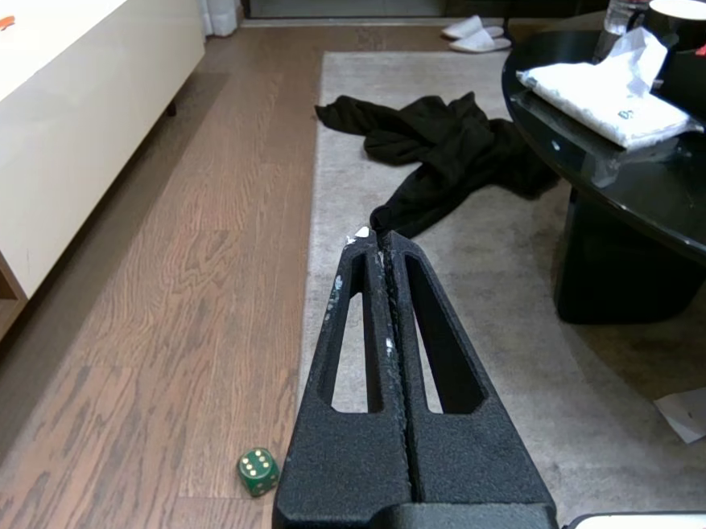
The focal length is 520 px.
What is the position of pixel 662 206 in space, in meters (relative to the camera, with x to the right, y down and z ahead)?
(0.319, -0.060, 0.560)

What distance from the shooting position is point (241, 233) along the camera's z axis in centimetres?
118.1

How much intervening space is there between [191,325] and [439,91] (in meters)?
1.193

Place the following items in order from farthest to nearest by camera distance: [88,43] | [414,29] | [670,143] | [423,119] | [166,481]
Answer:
1. [414,29]
2. [423,119]
3. [88,43]
4. [166,481]
5. [670,143]

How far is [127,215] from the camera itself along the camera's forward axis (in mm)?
1220

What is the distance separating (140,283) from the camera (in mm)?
1053

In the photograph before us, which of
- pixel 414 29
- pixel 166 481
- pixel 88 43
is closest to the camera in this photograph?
pixel 166 481

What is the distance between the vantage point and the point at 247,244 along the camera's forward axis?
1151 mm

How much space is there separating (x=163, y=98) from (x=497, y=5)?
1.599 meters

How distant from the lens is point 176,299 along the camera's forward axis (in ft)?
3.358

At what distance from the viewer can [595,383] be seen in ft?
2.911

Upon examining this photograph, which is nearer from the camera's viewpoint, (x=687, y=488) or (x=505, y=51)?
(x=687, y=488)

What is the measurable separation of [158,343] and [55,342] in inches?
7.50

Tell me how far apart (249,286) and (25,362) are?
41.9cm

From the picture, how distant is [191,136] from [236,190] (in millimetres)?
328

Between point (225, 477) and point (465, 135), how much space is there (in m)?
0.967

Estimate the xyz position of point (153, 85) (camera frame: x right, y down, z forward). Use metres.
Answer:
(-0.513, -0.452, 1.312)

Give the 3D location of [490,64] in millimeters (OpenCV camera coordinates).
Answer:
(483, -719, 1928)

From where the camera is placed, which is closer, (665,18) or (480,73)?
(665,18)

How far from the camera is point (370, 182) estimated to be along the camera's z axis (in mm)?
1343

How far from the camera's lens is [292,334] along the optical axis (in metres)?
0.961

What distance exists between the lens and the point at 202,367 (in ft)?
2.953

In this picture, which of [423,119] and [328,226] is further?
[423,119]
